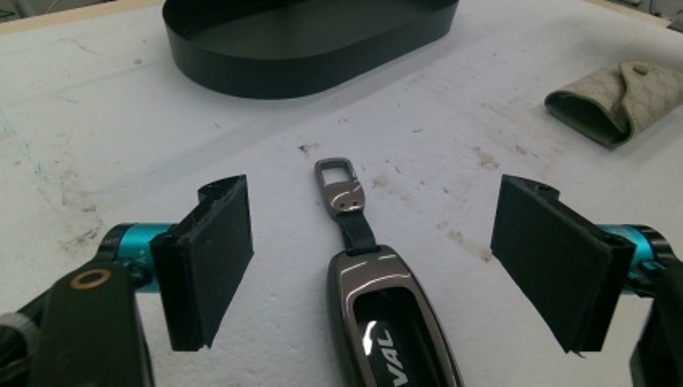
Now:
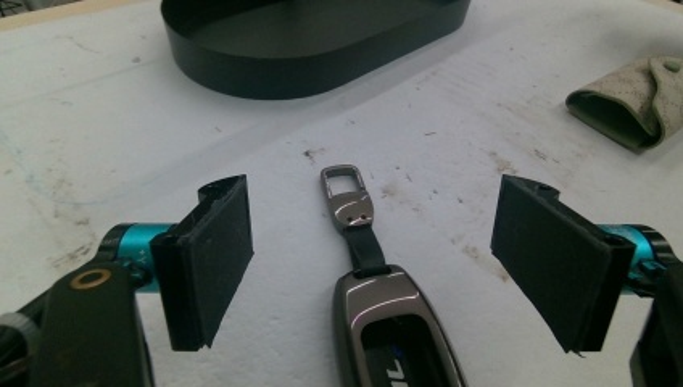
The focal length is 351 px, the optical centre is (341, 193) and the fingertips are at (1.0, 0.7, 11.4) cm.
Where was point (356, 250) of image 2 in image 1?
[348, 233]
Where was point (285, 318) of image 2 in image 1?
[283, 296]
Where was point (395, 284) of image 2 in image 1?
[386, 265]
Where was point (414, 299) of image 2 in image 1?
[405, 278]
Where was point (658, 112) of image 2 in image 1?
[627, 110]
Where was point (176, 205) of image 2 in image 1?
[177, 194]
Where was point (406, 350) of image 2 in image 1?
[396, 324]
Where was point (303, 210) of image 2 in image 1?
[299, 199]
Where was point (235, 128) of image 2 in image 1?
[234, 124]
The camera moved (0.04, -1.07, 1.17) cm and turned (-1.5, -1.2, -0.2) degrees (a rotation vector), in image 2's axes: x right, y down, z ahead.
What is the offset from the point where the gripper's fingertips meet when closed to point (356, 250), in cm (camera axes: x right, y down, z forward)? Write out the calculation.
Match in image 1: (348, 233)
Lens distortion: small
Without the rotation = (348, 233) rotated by (1.5, 1.2, 0.2) degrees = (355, 224)
Disparity in y = 224 - 250 = -26 px
Pixels from centre = 224 - 193 = 31 px
Depth = (focal length * move down - pixels from centre * move ahead) / disparity = (351 * (-1.07) - 31 * 1.17) / (-26) = (-375.57 - 36.27) / (-26) = -411.84 / (-26) = 15.8 cm
Right of the camera = (x - centre x) * depth / focal length = (356 - 341) * 15.8 / 351 = 0.7 cm
Down from the camera = (y - centre y) * depth / focal length = (250 - 193) * 15.8 / 351 = 2.6 cm
Offset = (right, down, depth) - fingertips = (0.7, 2.6, 15.8) - (1.0, 0.7, 11.4) = (-0.3, 1.9, 4.4) cm
Would the fingertips close on that exact spot? no
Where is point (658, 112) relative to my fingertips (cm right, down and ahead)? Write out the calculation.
Match in image 1: (627, 110)
Lens distortion: small, but the shift is too small to rely on once the turn is undone
Depth ~ 21.5 cm
Right of the camera ~ 19.6 cm
Down from the camera ~ -5.1 cm
Offset = (right, down, depth) - fingertips = (19.6, -5.1, 21.5) - (1.0, 0.7, 11.4) = (18.6, -5.8, 10.1) cm
Would the fingertips close on that exact spot? no
